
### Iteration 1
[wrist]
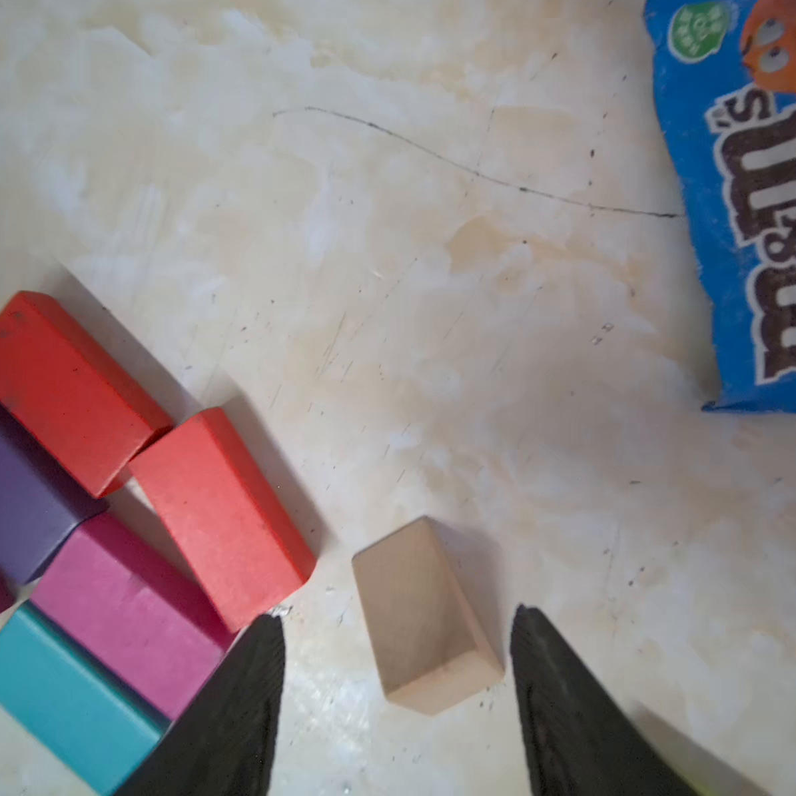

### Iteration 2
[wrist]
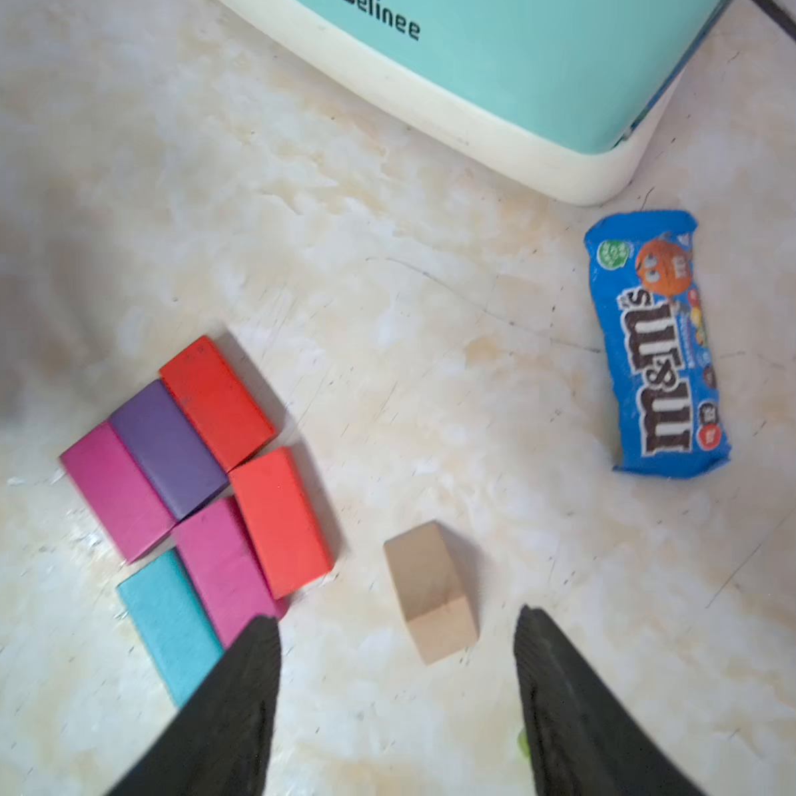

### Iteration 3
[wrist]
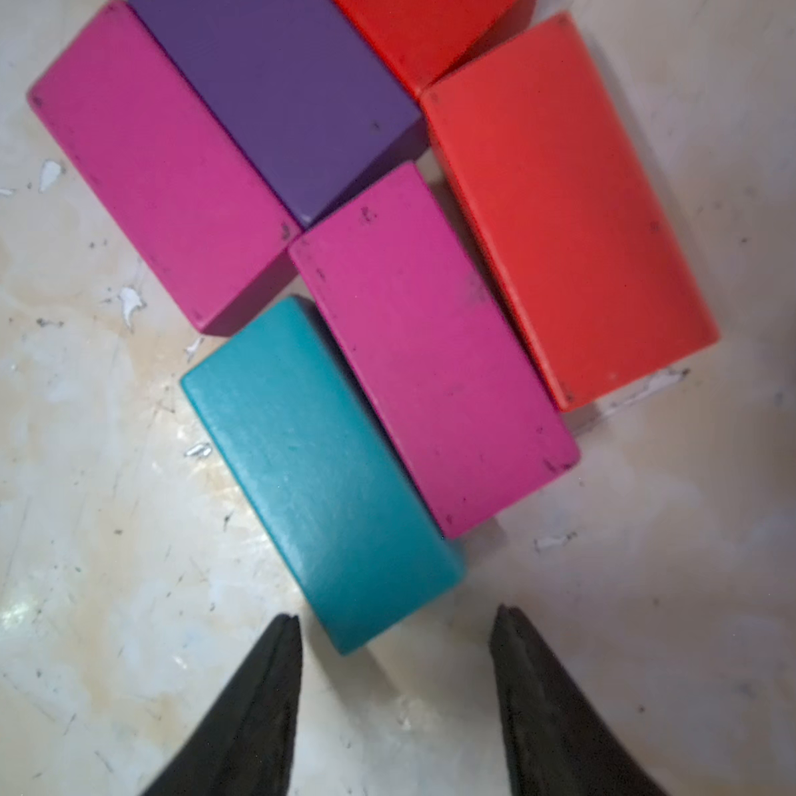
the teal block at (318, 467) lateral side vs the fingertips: left
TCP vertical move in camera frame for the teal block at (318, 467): up
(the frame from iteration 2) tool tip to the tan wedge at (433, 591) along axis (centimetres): 8
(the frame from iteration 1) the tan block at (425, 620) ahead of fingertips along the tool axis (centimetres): 3
